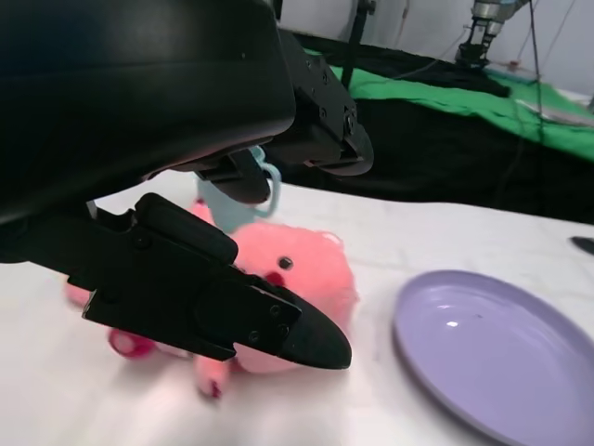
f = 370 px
depth of the doll located at column 292, row 269: 278 millimeters
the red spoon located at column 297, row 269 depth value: Not in the image
